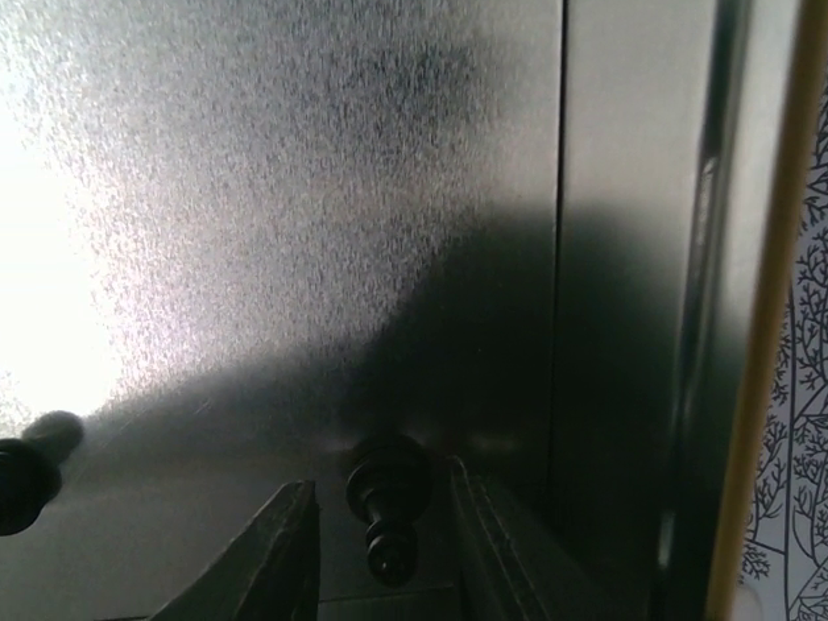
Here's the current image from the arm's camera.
Operator: L/R offset to the small black pawn at column 4, row 485 from the tips? Use centimetres. Answer in JSON. Use signs: + is right.
Robot: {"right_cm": -7.0}
